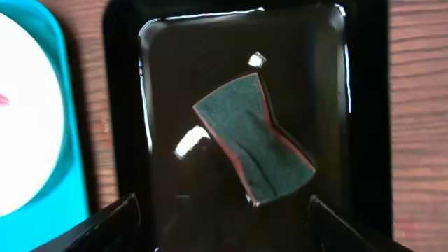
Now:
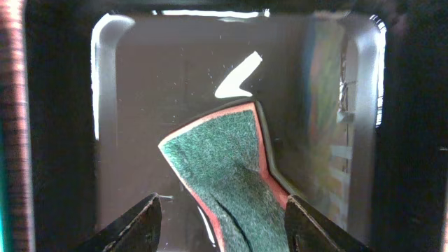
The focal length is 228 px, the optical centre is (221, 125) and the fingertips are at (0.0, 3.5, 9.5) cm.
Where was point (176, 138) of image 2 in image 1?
[206, 98]
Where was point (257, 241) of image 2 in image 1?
[267, 165]
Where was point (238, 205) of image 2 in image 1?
[251, 141]
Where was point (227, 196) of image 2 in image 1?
[243, 136]
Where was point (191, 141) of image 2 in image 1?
[216, 99]
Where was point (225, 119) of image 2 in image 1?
[237, 82]
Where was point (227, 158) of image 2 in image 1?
[241, 108]
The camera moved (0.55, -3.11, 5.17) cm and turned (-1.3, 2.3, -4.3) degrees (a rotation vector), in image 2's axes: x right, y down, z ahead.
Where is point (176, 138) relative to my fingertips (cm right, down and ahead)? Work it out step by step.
Match in image 1: (206, 98)
Lens distortion: small
Without the rotation = (206, 98) rotated by (1.3, -2.3, 4.3) degrees = (199, 91)
Parallax in y = 91 - 138 = -47 px
Pixels from centre = 91 - 125 = -34 px
Depth = (focal length × move down - pixels from centre × move ahead) / parallax = (228 × (-3.11) - (-34) × 5.17) / (-47) = (-709.08 - (-175.78)) / (-47) = -533.3 / (-47) = 11.3 cm
Right of the camera = (x - centre x) × depth / focal length = (176 - 221) × 11.3 / 228 = -2.2 cm
Down from the camera = (y - centre y) × depth / focal length = (138 - 125) × 11.3 / 228 = 0.6 cm
Offset = (right, down, depth) - fingertips = (-2.2, 0.6, 11.3) - (0.0, 3.5, 9.5) = (-2.2, -2.9, 1.8) cm
Would closing now pinch that exact spot? no
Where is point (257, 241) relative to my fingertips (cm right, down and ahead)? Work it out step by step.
Match in image 1: (267, 165)
Lens distortion: small
Without the rotation = (267, 165) rotated by (1.3, -2.3, 4.3) degrees = (255, 162)
Parallax in y = 162 - 241 = -79 px
Pixels from centre = 162 - 125 = 37 px
Depth = (focal length × move down - pixels from centre × move ahead) / parallax = (228 × (-3.11) - 37 × 5.17) / (-79) = (-709.08 - 191.29) / (-79) = -900.37 / (-79) = 11.4 cm
Right of the camera = (x - centre x) × depth / focal length = (257 - 221) × 11.4 / 228 = 1.8 cm
Down from the camera = (y - centre y) × depth / focal length = (241 - 125) × 11.4 / 228 = 5.8 cm
Offset = (right, down, depth) - fingertips = (1.8, 5.8, 11.4) - (0.0, 3.5, 9.5) = (1.8, 2.3, 1.9) cm
Would closing now pinch that exact spot? no
